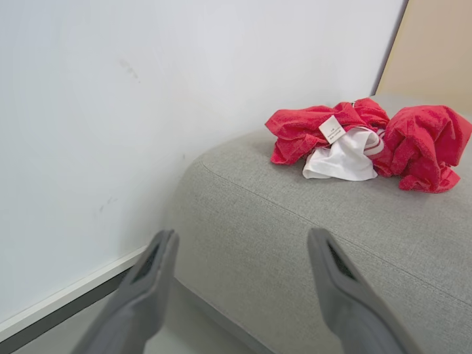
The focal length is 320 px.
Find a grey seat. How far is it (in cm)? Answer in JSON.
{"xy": [448, 250], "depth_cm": 37.3}
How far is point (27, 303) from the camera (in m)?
0.527
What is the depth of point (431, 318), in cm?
34.3
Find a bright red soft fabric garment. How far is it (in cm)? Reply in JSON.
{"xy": [428, 130], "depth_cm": 41.4}
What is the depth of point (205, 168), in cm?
50.5
